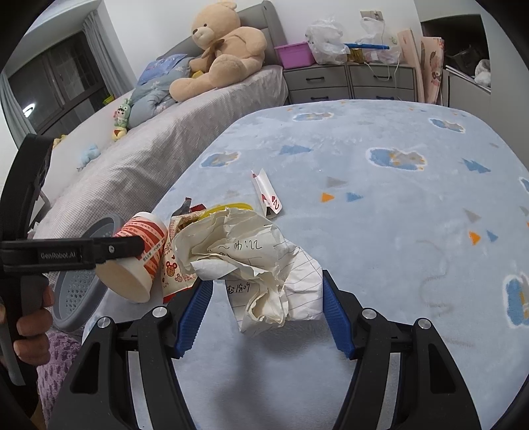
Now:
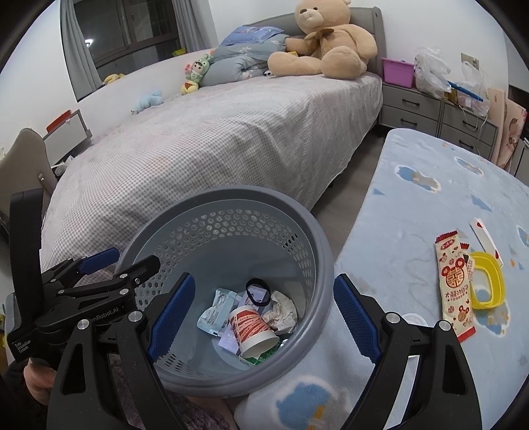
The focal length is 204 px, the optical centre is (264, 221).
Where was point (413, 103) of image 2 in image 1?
[317, 79]
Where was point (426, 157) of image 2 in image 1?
[247, 133]
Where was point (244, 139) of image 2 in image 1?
[120, 180]
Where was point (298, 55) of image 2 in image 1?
[201, 73]
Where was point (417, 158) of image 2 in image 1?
[236, 138]
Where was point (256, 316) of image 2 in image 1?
hidden
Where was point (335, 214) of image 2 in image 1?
hidden
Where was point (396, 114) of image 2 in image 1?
[305, 95]
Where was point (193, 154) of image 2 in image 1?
[88, 203]
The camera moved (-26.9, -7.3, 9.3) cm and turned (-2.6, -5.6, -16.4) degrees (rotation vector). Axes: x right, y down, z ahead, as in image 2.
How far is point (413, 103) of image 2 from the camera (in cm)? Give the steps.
Same point in image 1: (317, 79)
Lens distortion: too large to triangulate
Depth: about 91.9 cm
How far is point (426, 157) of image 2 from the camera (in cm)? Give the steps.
Same point in image 1: (247, 133)
Lens distortion: too large to triangulate
Depth: about 30.3 cm
